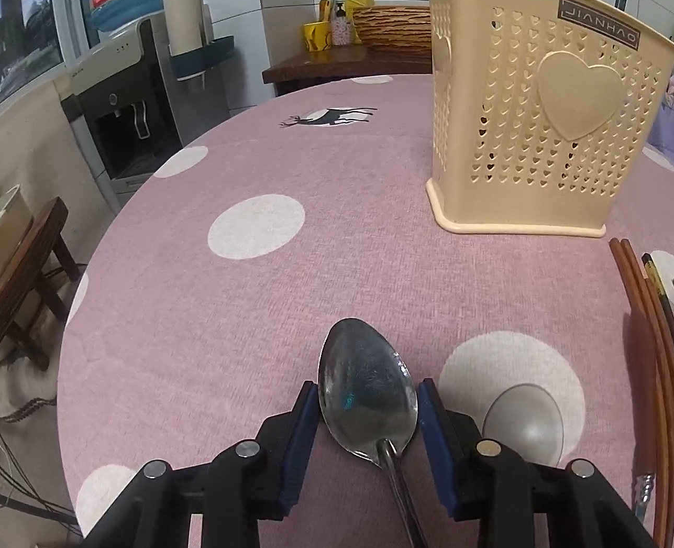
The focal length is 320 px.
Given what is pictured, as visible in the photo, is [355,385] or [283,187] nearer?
[355,385]

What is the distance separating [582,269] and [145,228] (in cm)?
32.7

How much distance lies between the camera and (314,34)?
32.09 inches

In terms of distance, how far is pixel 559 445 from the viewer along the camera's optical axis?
0.296 feet

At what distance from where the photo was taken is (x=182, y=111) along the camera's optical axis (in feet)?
2.187

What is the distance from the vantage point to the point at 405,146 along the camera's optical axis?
27.2cm

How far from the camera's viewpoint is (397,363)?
0.388 feet

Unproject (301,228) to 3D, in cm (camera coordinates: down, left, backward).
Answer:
(-2.9, 2.3, -20.5)

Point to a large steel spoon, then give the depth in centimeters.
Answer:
[366,390], 11.2 centimeters

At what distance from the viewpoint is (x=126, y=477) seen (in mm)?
106

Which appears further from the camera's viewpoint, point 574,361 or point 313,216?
point 313,216

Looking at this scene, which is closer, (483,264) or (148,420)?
(148,420)

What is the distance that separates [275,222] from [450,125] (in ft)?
0.412

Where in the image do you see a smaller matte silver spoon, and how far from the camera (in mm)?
[525, 422], 93 mm

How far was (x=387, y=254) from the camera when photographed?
0.587ft

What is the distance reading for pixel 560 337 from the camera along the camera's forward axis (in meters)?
0.128

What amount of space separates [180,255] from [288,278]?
89 millimetres

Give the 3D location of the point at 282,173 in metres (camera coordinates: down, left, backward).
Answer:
(-0.085, 0.047, -0.260)

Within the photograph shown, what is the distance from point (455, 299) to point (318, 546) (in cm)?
12.8
